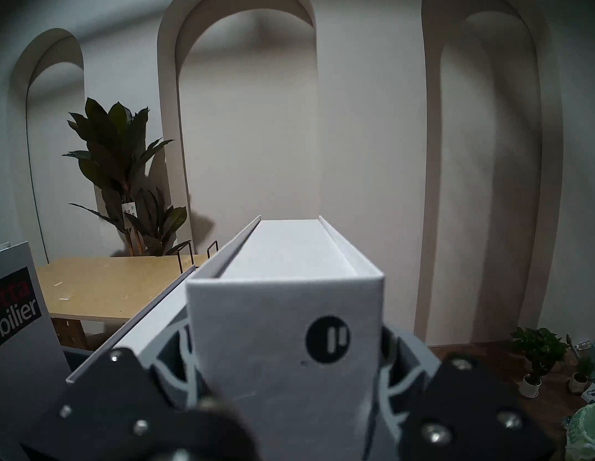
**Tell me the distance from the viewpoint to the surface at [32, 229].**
About 1.63 m.

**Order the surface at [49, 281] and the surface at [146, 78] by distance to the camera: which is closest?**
The surface at [49, 281] is closer to the camera.

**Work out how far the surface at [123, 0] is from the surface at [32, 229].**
About 1.67 m.

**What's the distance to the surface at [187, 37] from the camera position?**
The surface at [187, 37] sits about 1.36 m away.

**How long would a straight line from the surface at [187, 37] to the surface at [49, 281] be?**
About 1.45 m, straight-line.

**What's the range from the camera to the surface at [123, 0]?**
1.15 m from the camera.

